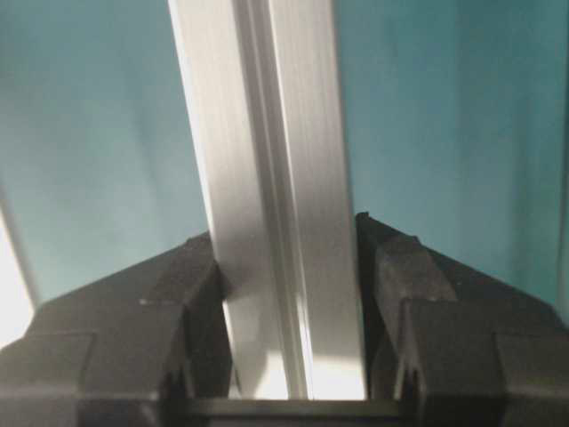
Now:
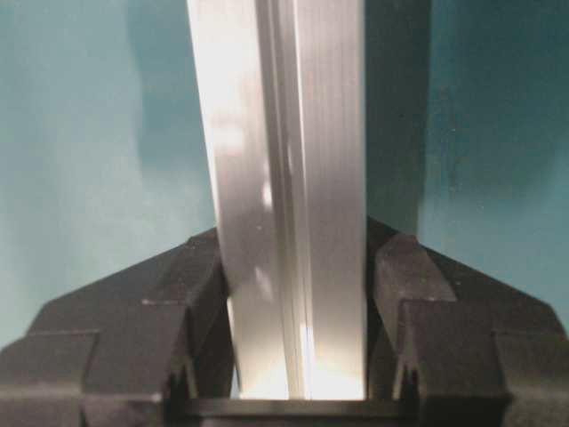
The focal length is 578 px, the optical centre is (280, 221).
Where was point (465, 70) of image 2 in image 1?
[390, 26]
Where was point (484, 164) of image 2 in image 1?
[402, 62]
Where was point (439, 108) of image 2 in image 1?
[382, 41]
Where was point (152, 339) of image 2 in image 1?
on the gripper
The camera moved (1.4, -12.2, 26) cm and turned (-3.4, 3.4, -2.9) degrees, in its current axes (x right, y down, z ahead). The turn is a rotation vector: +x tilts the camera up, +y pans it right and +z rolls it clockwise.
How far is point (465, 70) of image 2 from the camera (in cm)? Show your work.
In image 1: (390, 26)
Lens distortion: small
Corrected for the turn = (390, 26) rotated by (3.4, -3.4, 2.9) degrees = (367, -6)
Parallax in x = 367 - 465 = -98 px
Pixels from centre = 367 - 280 = 87 px
Depth = (focal length × move right - pixels from centre × move ahead) / parallax = (578 × 1.4 - 87 × 26) / (-98) = (809.2 - 2262) / (-98) = -1452.8 / (-98) = 14.8 cm
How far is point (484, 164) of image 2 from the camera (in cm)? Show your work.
In image 1: (402, 62)
Lens distortion: small
Corrected for the turn = (402, 62) rotated by (3.4, -3.4, 2.9) degrees = (377, 32)
Parallax in y = 32 - 164 = -132 px
Pixels from centre = 32 - 221 = -189 px
Depth = (focal length × move down - pixels from centre × move ahead) / parallax = (578 × (-12.2) - (-189) × 26) / (-132) = (-7051.6 - (-4914)) / (-132) = -2137.6 / (-132) = 16.2 cm
